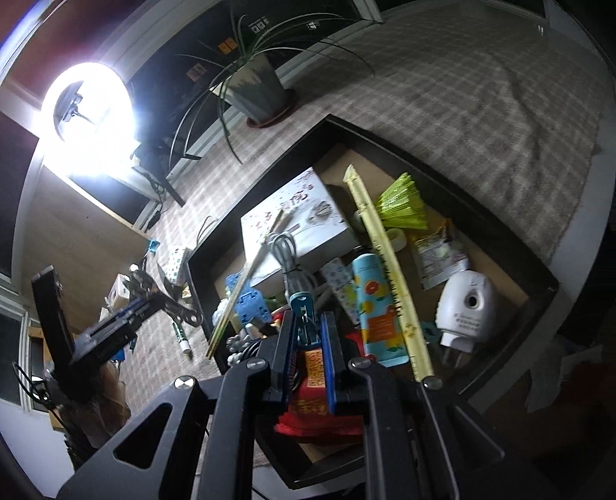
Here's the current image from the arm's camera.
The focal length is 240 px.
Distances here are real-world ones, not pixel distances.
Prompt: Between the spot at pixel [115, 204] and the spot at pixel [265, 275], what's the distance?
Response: Roughly 644 mm.

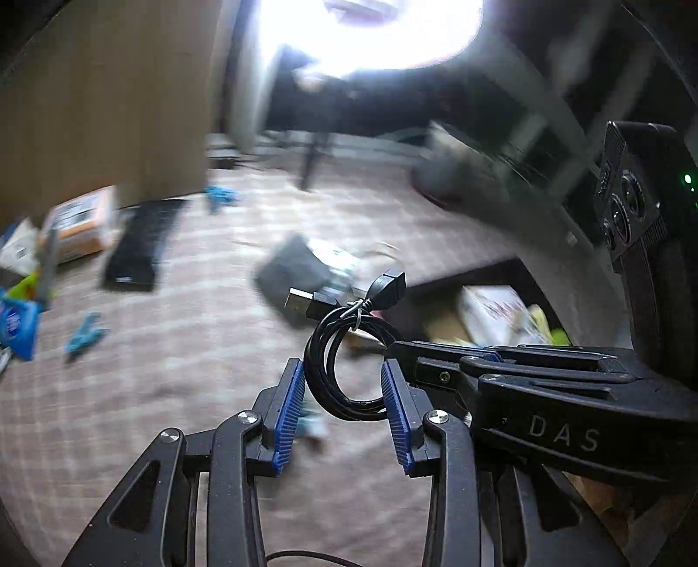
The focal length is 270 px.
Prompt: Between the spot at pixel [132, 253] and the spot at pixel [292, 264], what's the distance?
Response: Roughly 194 mm.

